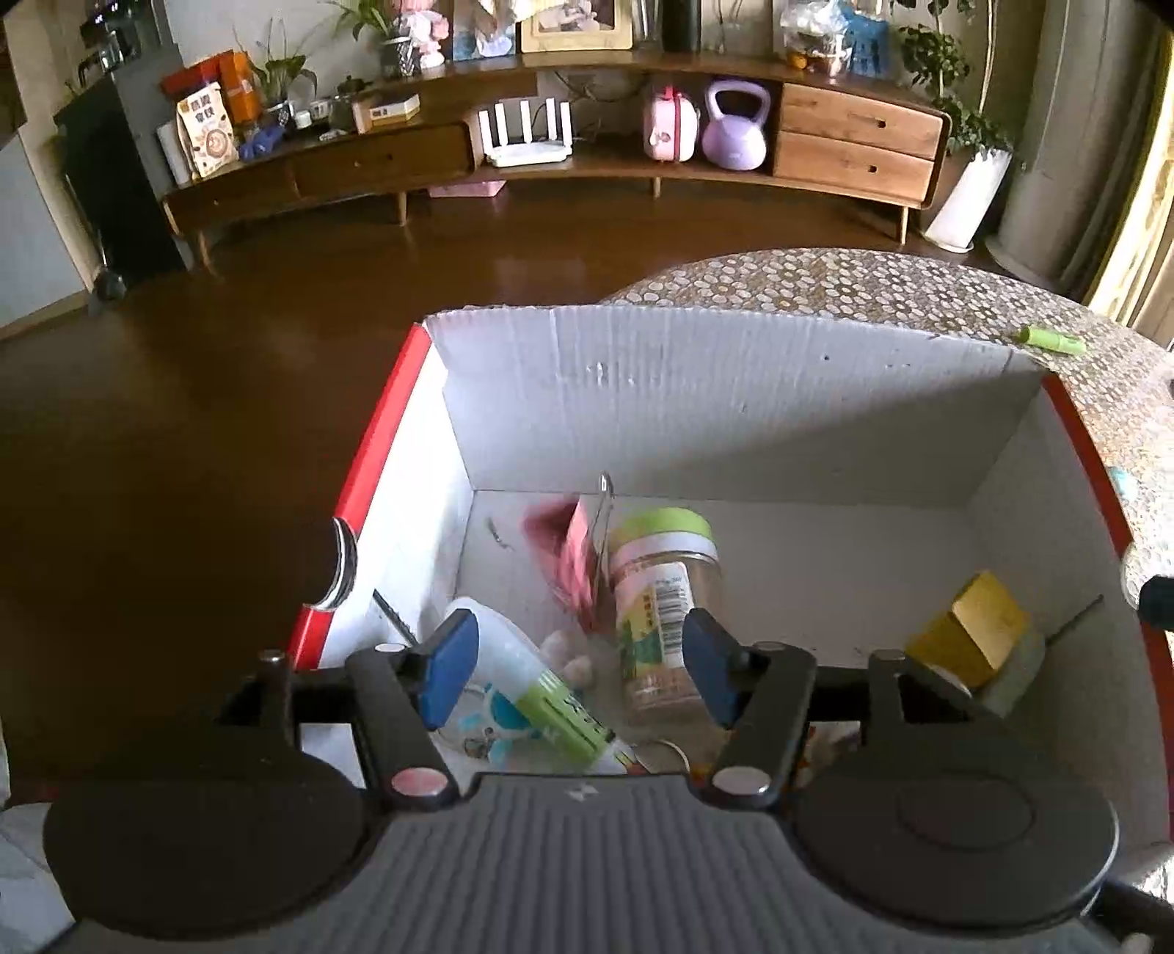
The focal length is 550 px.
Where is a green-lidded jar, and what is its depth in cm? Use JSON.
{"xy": [666, 571], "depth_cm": 19.9}
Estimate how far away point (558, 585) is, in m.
0.227
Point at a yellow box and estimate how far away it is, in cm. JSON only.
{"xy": [976, 634], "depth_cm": 14.4}
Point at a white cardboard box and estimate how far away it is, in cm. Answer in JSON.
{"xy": [862, 468], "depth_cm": 23.9}
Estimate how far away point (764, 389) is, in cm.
21.2
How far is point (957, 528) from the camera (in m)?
0.248
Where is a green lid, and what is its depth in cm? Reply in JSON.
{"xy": [666, 518], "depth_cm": 21.3}
